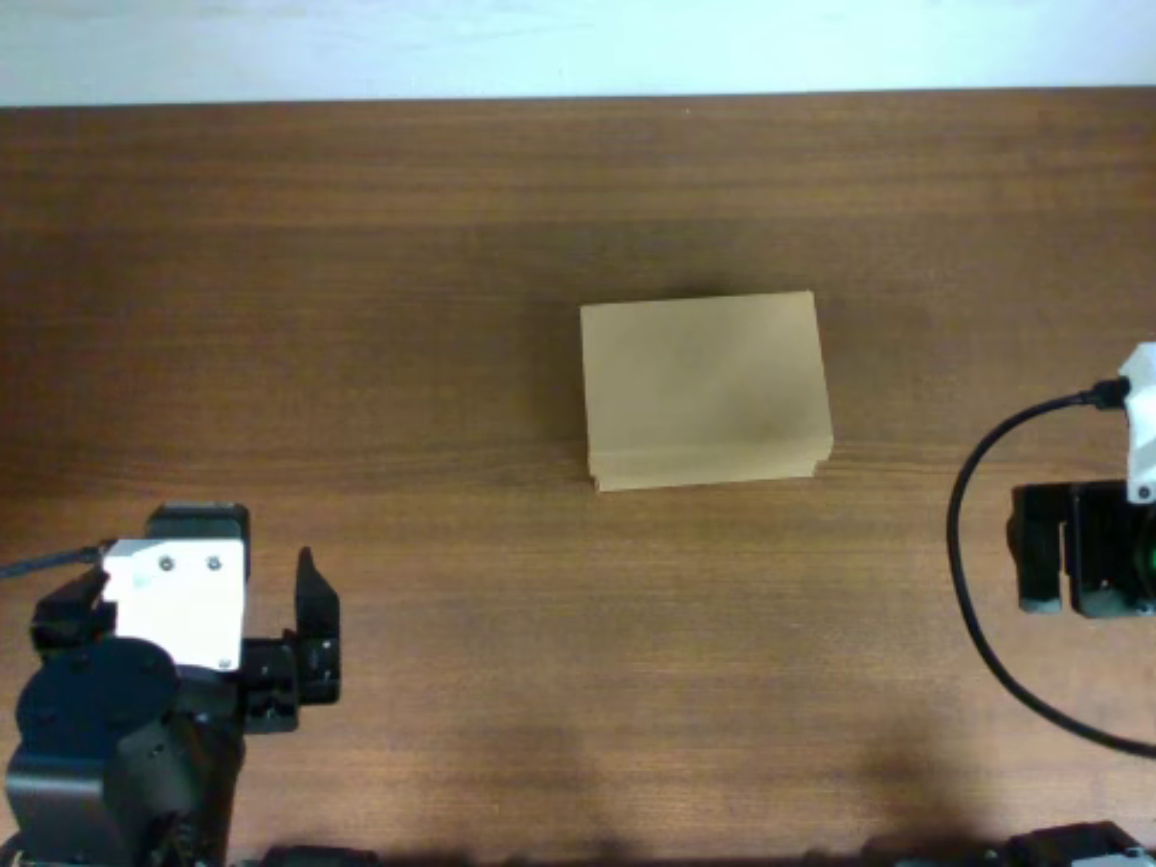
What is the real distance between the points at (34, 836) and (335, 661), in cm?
18.2
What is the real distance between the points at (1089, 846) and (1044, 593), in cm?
23.1
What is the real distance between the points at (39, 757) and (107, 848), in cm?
4.6
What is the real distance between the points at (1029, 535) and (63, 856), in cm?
45.0
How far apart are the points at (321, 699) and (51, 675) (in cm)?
18.2
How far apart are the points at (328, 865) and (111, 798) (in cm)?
32.6
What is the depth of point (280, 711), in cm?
56.2
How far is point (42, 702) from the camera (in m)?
0.413
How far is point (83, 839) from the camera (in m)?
0.408
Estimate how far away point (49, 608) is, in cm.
53.1
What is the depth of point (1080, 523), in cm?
53.7
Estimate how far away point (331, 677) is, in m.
0.582
